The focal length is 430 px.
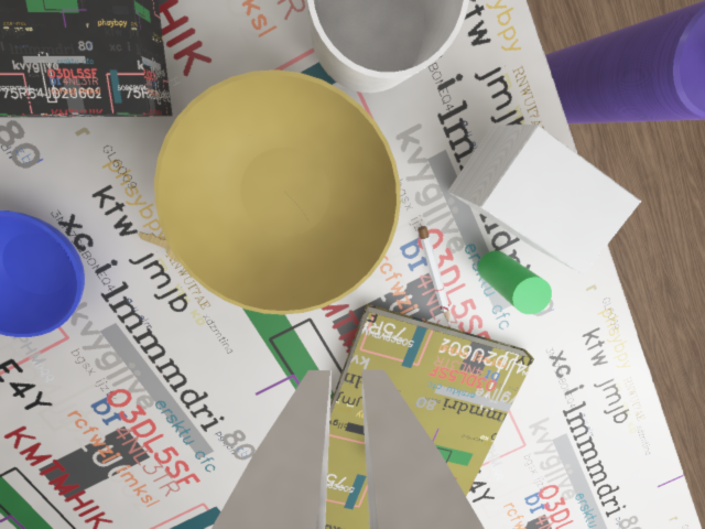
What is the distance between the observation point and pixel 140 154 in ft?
1.10

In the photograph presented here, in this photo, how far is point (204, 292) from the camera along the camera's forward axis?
0.37 metres

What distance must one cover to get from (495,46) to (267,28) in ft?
0.56

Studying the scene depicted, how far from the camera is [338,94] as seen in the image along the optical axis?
286 mm

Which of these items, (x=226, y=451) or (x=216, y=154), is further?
(x=226, y=451)

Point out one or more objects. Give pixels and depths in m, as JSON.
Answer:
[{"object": "block", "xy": [544, 194], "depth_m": 0.288}, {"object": "book", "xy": [436, 387], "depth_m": 0.394}, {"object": "bowl", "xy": [277, 192], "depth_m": 0.348}, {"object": "cylinder", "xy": [514, 282], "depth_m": 0.317}, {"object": "pencil", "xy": [434, 271], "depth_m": 0.374}, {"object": "box", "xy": [83, 58], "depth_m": 0.272}]

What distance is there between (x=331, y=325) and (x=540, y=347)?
0.20 meters

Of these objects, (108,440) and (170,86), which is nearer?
(170,86)

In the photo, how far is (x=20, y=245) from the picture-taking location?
34.6cm

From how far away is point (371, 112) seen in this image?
0.34m

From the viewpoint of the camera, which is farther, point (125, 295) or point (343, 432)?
point (343, 432)

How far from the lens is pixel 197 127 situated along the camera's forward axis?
0.986 ft

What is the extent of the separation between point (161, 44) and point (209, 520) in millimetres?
441

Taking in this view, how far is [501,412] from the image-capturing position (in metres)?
0.41

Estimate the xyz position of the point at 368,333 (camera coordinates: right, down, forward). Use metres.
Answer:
(0.014, 0.059, 0.374)

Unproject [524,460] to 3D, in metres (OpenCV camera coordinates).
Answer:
(0.179, 0.203, 0.451)

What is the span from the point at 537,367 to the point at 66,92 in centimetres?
44.1

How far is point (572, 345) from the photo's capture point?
0.41 metres
